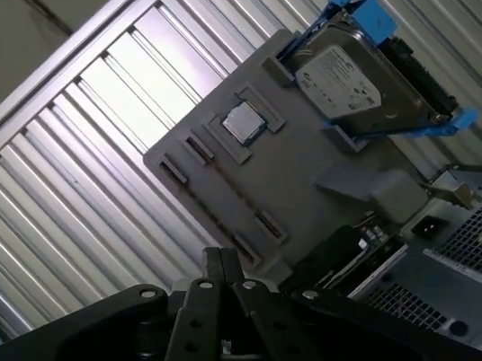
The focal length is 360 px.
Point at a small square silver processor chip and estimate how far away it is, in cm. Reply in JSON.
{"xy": [243, 122], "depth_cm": 35.9}
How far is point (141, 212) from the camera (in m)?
0.379
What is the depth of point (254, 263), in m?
0.353
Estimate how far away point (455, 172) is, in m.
0.362
